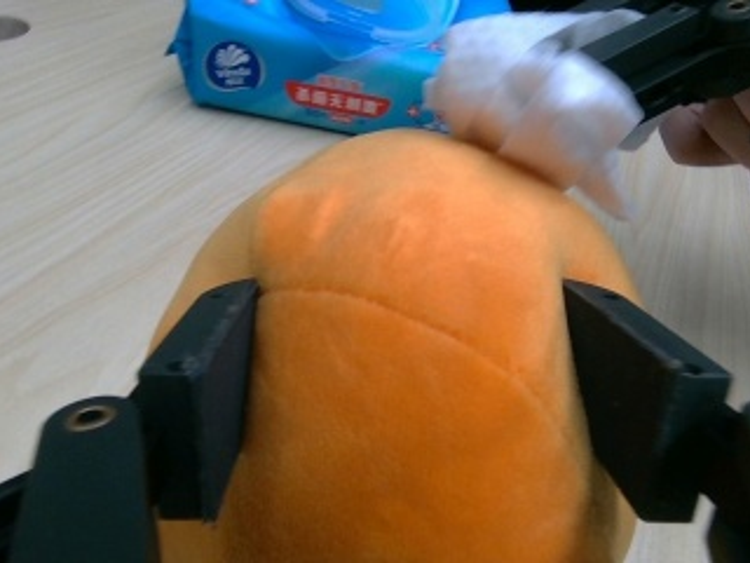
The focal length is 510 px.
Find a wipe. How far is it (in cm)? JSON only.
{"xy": [530, 99], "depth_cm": 10.3}
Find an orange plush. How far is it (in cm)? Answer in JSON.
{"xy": [416, 388], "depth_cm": 7.6}
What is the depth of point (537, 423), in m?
0.076
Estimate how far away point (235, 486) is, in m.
0.081
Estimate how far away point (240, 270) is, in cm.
9.2
